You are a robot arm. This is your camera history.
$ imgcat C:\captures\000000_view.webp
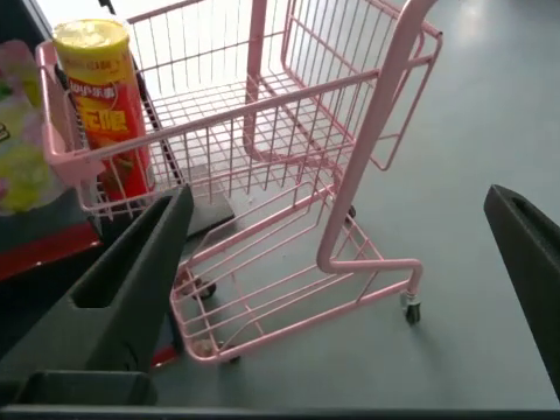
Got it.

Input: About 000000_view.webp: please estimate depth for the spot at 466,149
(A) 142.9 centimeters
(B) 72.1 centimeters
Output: (A)
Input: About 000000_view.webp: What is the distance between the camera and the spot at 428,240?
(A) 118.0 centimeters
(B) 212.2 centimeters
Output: (A)
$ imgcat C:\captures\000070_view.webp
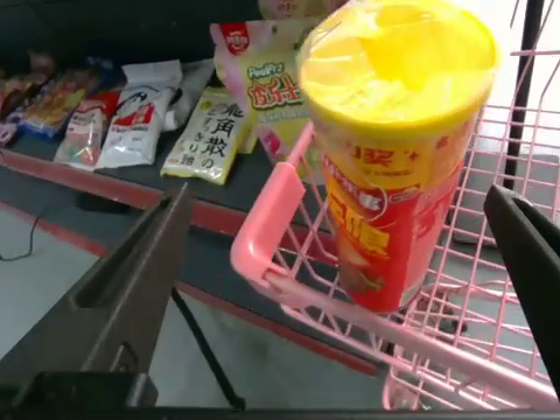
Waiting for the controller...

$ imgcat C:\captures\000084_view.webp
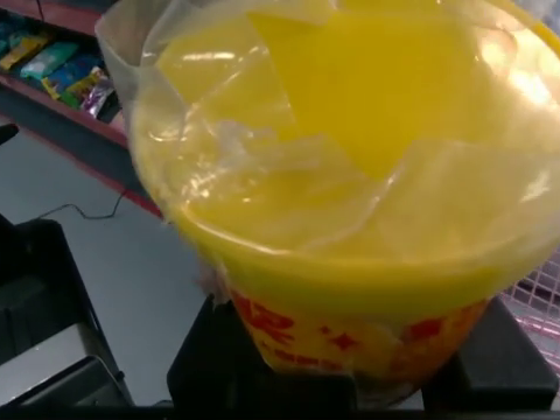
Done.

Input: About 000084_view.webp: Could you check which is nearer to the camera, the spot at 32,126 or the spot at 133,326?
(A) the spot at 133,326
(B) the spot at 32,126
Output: (A)
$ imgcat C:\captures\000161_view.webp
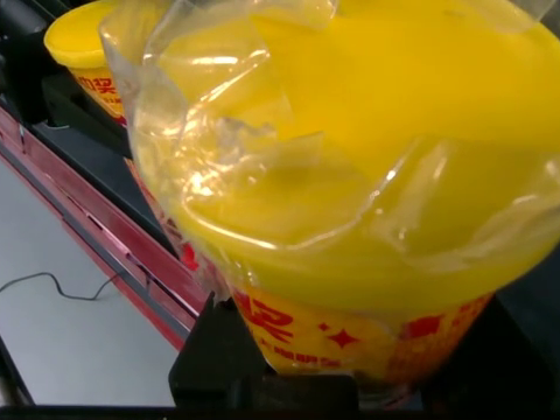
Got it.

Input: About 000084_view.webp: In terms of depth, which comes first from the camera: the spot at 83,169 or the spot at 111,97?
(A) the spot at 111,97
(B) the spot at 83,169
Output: (A)
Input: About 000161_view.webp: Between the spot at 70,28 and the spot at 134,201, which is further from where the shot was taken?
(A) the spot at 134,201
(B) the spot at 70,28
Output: (A)
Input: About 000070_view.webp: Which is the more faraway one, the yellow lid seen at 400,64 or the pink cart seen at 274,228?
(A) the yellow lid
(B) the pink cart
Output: (B)
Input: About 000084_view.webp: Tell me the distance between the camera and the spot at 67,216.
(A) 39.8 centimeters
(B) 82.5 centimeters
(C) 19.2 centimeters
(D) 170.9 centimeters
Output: (D)
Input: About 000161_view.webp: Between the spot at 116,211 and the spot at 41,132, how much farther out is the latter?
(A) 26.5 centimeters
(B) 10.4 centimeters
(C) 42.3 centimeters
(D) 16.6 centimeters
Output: (B)
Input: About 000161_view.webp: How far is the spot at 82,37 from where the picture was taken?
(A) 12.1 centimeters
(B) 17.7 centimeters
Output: (B)
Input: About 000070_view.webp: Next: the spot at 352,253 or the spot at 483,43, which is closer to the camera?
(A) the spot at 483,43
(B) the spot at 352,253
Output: (A)
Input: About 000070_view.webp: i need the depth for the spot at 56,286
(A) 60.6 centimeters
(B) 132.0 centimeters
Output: (B)
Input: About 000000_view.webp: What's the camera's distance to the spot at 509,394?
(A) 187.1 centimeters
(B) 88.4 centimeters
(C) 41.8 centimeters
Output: (B)
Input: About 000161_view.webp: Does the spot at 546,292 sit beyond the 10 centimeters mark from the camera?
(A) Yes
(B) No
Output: (A)
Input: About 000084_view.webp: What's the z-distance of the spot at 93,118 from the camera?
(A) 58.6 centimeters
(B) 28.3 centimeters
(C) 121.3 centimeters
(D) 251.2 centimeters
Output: (C)
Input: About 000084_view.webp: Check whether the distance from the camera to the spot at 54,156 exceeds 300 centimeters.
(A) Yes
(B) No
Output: (B)
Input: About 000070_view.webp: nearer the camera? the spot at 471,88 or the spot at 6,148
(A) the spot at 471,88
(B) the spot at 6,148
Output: (A)
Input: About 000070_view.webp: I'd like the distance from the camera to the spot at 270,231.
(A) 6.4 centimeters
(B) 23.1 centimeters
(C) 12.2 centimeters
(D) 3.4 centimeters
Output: (B)
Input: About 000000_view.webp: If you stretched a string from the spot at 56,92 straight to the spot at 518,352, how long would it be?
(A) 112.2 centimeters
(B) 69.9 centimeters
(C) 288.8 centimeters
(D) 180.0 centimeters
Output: (A)
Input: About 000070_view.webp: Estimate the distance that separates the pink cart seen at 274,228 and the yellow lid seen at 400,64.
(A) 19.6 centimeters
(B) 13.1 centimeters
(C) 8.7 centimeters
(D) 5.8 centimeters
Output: (B)
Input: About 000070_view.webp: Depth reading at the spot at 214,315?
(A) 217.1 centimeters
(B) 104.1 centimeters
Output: (B)
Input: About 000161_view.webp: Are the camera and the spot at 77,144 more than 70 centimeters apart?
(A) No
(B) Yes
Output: (A)
